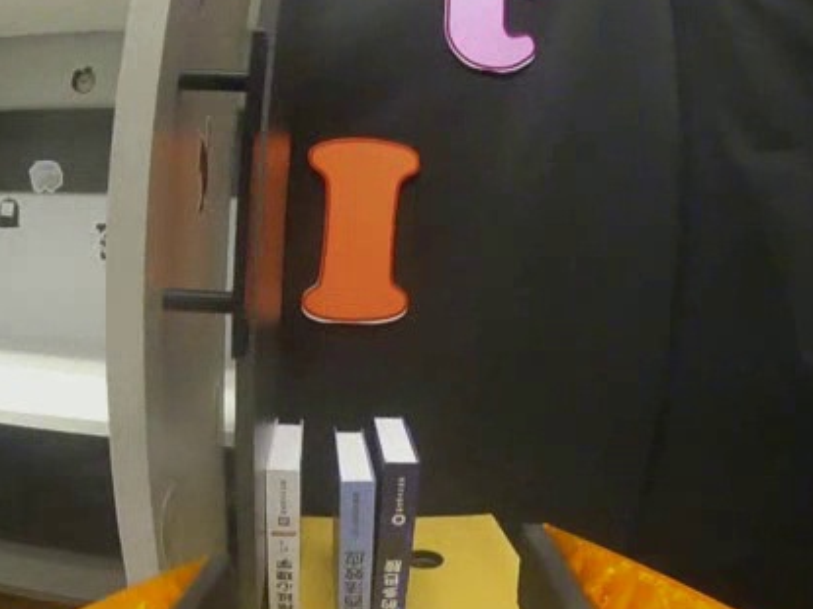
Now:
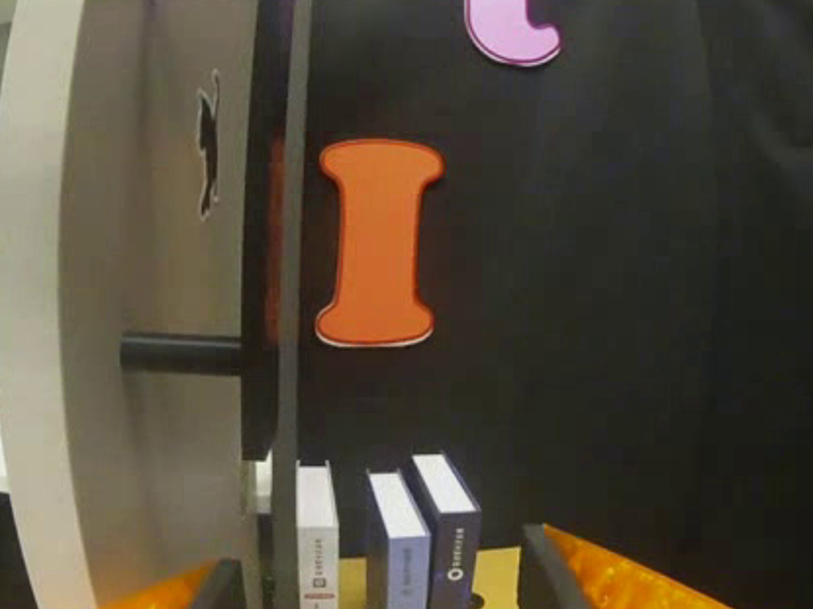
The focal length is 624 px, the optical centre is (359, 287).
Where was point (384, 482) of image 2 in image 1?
[347, 439]
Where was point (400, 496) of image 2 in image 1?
[358, 450]
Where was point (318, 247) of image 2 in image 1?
[303, 233]
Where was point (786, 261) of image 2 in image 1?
[742, 258]
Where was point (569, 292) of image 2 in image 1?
[533, 281]
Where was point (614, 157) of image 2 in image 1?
[581, 158]
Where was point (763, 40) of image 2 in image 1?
[732, 48]
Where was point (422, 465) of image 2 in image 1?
[381, 425]
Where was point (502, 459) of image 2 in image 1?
[463, 429]
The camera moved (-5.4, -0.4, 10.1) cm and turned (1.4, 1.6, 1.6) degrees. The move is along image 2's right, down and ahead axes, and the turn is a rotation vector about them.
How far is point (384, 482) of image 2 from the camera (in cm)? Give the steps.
Same point in image 1: (347, 439)
Lens distortion: too large to triangulate
Depth by eye ≈ 60.8 cm
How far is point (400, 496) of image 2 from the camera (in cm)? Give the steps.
Same point in image 1: (358, 450)
Lens distortion: too large to triangulate
Depth by eye ≈ 57.3 cm
